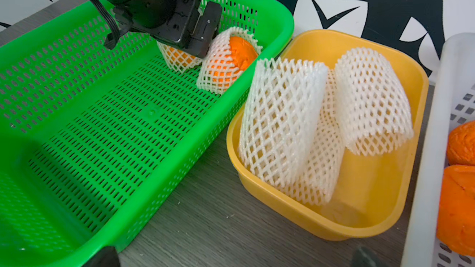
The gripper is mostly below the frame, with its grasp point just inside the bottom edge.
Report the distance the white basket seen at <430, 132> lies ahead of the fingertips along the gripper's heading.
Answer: Close to 9.9 cm.
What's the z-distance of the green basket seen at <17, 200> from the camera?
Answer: Around 23.6 cm.
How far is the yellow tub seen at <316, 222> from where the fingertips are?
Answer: 11.6 cm, roughly.
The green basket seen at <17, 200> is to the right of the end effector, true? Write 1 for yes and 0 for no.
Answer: 0
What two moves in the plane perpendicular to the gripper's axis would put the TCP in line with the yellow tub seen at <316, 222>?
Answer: Move 6.0 cm right and 6.5 cm down.
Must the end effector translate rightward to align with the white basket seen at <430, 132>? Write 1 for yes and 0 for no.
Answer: 1
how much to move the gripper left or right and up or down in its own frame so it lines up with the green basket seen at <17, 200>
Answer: Go 21.7 cm left and 8.4 cm down.
